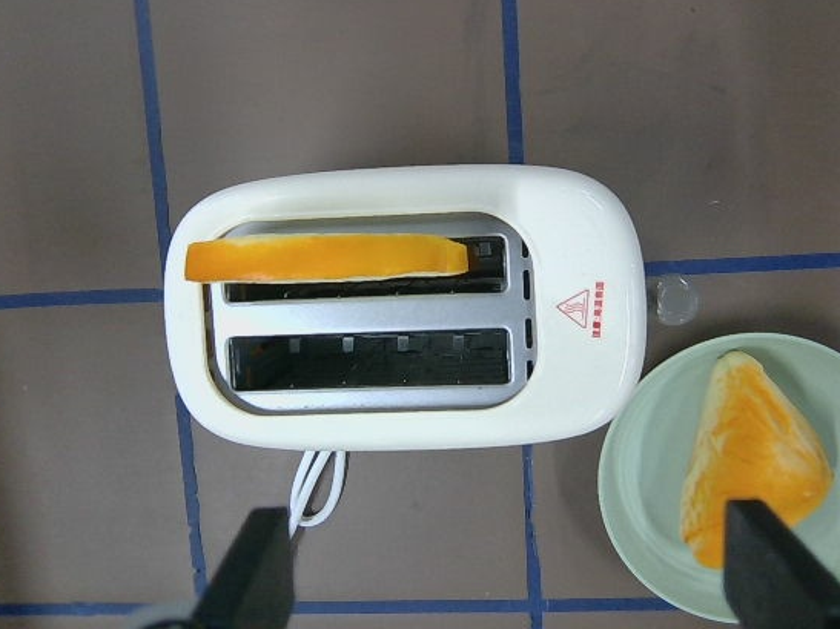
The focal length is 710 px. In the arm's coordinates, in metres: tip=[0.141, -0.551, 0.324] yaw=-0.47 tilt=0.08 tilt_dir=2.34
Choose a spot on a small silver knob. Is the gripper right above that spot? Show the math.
Small silver knob: pixel (670, 301)
Going straight down, the gripper lands at: (505, 364)
Gap right in the image ≈ 0.078 m
Gap up in the image ≈ 0.026 m
Image right, in the arm's axes = (cos(yaw), sin(yaw)) = (cos(-0.47), sin(-0.47)) = (0.892, -0.453)
Image up, in the arm's axes = (-sin(yaw), cos(yaw)) = (0.453, 0.892)
Move = gap right × image right + gap up × image up = 0.078 × (0.892, -0.453) + 0.026 × (0.453, 0.892) = (0.081, -0.012) m
New position = tip + move = (0.141, -0.551) + (0.081, -0.012) = (0.222, -0.563) m
Length of the move = √(0.081² + (-0.012)²) = 0.082 m
Lined up (within 0.02 m)? 0.082 ≥ 0.02, so no
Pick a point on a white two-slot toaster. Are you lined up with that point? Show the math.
White two-slot toaster: pixel (570, 370)
Going straight down, the gripper lands at: (505, 364)
Gap right in the image ≈ 0.029 m
Gap up in the image ≈ -0.002 m
Image right, in the arm's axes = (cos(yaw), sin(yaw)) = (cos(-0.47), sin(-0.47)) = (0.892, -0.453)
Image up, in the arm's axes = (-sin(yaw), cos(yaw)) = (0.453, 0.892)
Move = gap right × image right + gap up × image up = 0.029 × (0.892, -0.453) + (-0.002) × (0.453, 0.892) = (0.025, -0.015) m
New position = tip + move = (0.141, -0.551) + (0.025, -0.015) = (0.166, -0.566) m
Length of the move = √(0.025² + (-0.015)²) = 0.029 m
Lined up (within 0.02 m)? 0.029 ≥ 0.02, so no
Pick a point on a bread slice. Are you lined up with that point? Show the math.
Bread slice: pixel (324, 260)
Going straight down, the gripper lands at: (505, 364)
Gap right in the image ≈ -0.054 m
Gap up in the image ≈ 0.056 m
Image right, in the arm's axes = (cos(yaw), sin(yaw)) = (cos(-0.47), sin(-0.47)) = (0.892, -0.453)
Image up, in the arm's axes = (-sin(yaw), cos(yaw)) = (0.453, 0.892)
Move = gap right × image right + gap up × image up = -0.054 × (0.892, -0.453) + 0.056 × (0.453, 0.892) = (-0.023, 0.074) m
New position = tip + move = (0.141, -0.551) + (-0.023, 0.074) = (0.118, -0.477) m
Length of the move = √((-0.023)² + 0.074²) = 0.077 m
Lined up (within 0.02 m)? 0.077 ≥ 0.02, so no
